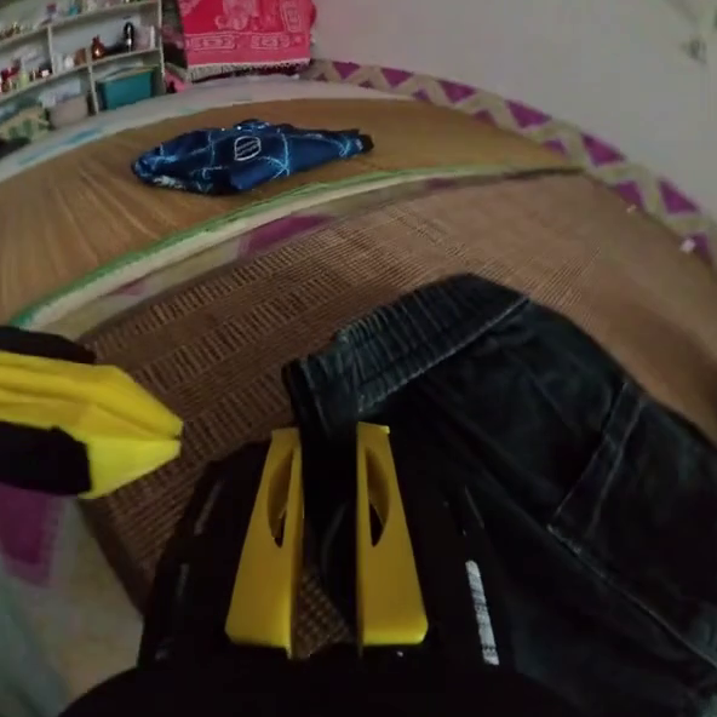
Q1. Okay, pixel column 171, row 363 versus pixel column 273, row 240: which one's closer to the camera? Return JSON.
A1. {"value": "pixel column 171, row 363"}

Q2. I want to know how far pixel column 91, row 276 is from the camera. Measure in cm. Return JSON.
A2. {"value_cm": 34.1}

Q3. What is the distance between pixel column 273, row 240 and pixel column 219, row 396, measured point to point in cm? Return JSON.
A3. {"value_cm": 24.7}

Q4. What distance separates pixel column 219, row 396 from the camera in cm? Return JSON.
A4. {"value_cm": 25.2}

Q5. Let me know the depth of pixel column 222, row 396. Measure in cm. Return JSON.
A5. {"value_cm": 25.2}

